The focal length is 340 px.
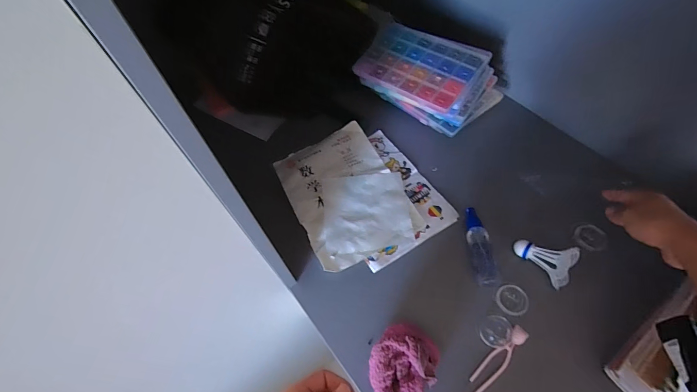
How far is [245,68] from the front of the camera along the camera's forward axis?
70.6 centimetres

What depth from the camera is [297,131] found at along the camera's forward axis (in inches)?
28.12

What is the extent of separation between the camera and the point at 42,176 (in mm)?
269

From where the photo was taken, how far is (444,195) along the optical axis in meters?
0.60

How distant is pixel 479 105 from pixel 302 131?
0.35 m

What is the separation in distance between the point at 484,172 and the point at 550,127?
18.2 cm

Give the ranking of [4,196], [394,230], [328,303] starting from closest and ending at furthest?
[4,196] < [328,303] < [394,230]

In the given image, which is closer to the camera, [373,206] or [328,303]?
[328,303]

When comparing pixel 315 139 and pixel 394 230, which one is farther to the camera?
pixel 315 139

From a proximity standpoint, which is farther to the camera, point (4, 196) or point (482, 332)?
point (482, 332)

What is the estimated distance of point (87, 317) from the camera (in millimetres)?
406

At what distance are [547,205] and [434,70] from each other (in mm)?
291

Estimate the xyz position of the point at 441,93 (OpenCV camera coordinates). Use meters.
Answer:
(0.148, -0.163, 0.545)

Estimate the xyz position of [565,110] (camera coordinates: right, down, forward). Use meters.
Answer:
(0.414, -0.162, 0.654)

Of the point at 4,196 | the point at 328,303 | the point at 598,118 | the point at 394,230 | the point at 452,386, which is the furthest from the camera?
the point at 598,118

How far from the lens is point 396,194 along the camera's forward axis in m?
0.59

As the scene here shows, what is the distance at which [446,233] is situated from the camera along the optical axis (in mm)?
546

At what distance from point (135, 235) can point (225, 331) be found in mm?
358

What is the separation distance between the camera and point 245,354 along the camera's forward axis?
0.78 m

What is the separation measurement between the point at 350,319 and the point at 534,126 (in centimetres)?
51.4

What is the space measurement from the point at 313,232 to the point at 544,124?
50.3 cm

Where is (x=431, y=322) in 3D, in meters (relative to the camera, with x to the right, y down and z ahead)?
(0.117, 0.179, 0.487)

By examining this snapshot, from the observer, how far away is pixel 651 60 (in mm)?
542
